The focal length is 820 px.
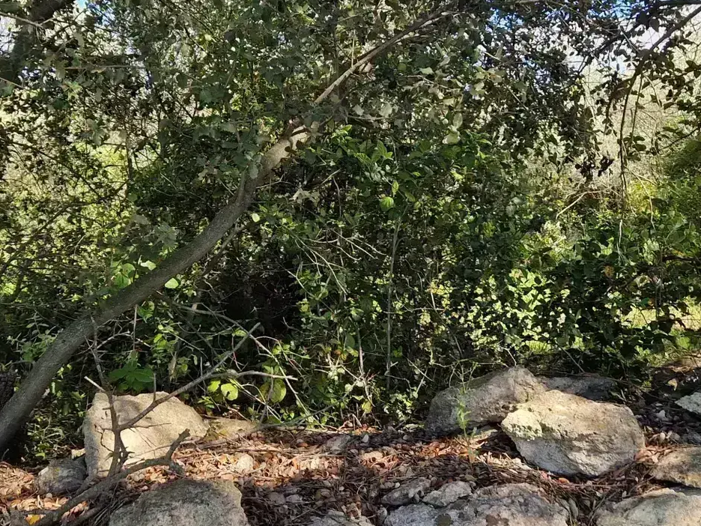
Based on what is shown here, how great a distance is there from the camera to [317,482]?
10.5 ft

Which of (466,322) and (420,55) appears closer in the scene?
(420,55)

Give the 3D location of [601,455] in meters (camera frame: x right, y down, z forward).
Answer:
(0.93, 0.71, 3.26)

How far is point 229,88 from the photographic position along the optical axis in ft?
10.5

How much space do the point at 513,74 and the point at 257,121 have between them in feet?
4.17

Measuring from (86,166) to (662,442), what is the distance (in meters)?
2.78

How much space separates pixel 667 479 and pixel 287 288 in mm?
1808

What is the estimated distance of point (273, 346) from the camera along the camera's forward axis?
393 centimetres

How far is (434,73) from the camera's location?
3.37 metres

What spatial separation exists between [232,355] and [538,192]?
1.62 metres

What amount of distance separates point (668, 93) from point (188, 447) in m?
2.69

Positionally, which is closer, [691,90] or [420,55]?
[420,55]

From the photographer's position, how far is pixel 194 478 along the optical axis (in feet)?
10.1

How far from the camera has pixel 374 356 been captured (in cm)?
391

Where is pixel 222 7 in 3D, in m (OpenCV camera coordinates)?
(-0.50, -0.99, 3.10)

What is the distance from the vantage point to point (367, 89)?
3394 millimetres

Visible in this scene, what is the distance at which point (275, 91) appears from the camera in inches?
133

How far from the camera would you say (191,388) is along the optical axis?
3.74 meters

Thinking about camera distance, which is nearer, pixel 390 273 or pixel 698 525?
pixel 698 525

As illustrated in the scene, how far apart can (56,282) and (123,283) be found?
23.0 inches

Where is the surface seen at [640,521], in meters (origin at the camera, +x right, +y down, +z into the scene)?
(1.02, 0.89, 3.11)
